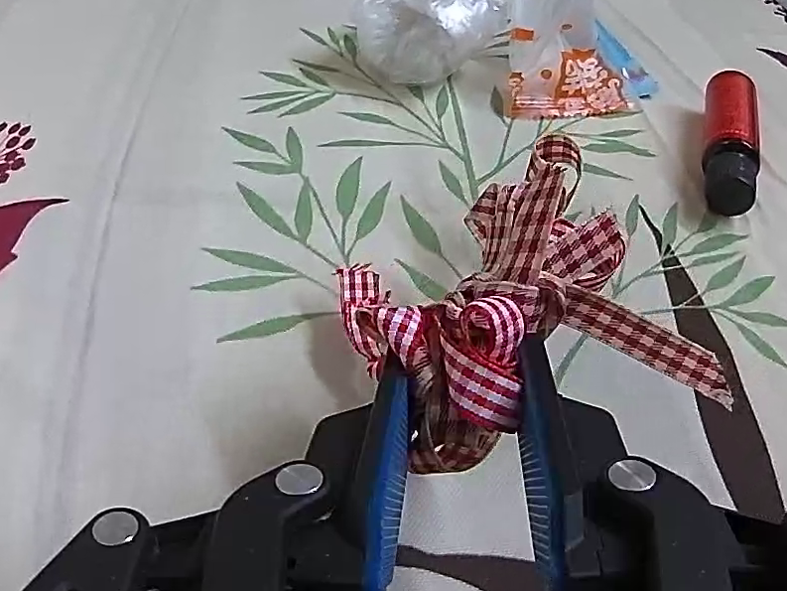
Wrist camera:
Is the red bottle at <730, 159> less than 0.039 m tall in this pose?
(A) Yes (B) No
A

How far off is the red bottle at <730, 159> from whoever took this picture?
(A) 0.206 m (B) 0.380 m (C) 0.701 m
A

